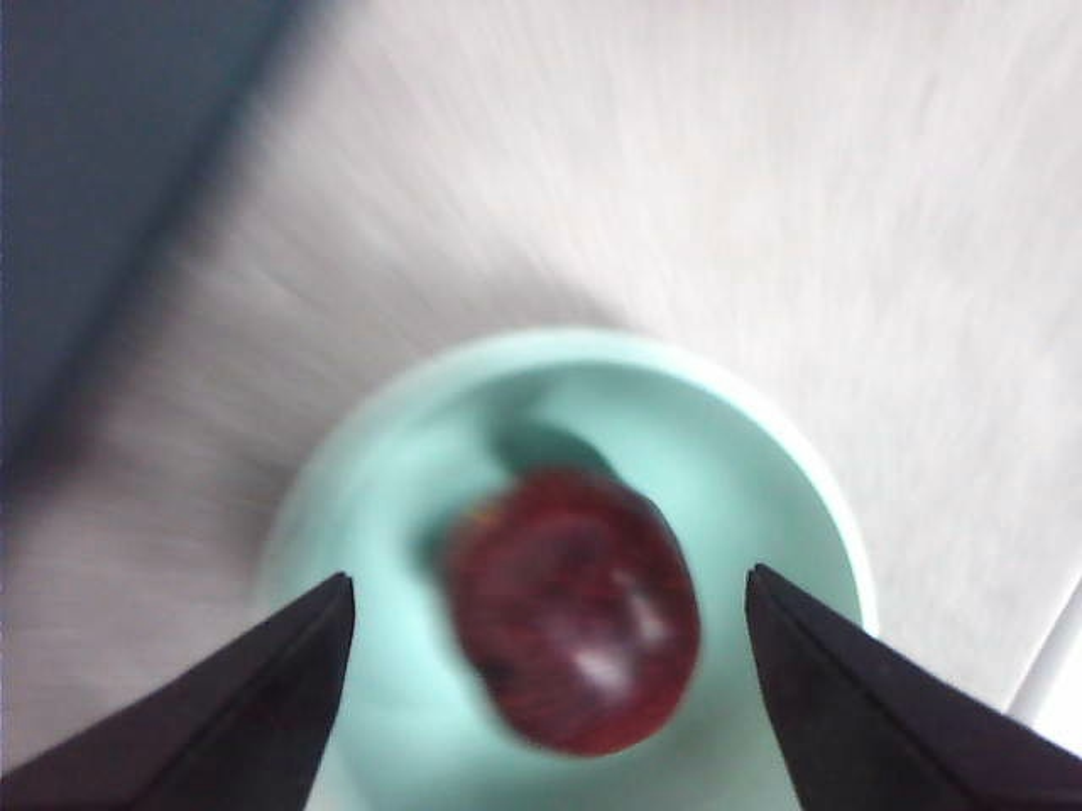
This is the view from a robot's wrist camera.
How wide do my fingers need to spread to hold the plum? Answer in m. Answer: I'd put it at 0.048 m.
How far are the bowl seen at x=770, y=458 and the plum seen at x=573, y=610 from each other? Answer in m. Answer: Straight line: 0.051 m.
Let me know the depth of the bowl. Answer in m. Answer: 0.159 m, roughly.
